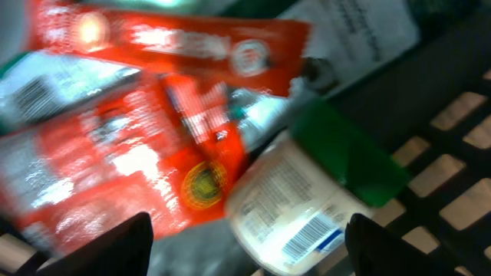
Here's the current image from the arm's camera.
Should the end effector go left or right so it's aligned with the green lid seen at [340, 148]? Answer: right
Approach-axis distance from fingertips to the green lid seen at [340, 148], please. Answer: roughly 1.1 inches
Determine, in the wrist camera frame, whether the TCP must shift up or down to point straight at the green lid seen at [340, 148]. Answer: up
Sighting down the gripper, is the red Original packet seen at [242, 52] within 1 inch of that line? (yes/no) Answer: no
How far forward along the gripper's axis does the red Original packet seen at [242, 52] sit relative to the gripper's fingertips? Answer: roughly 1.5 inches
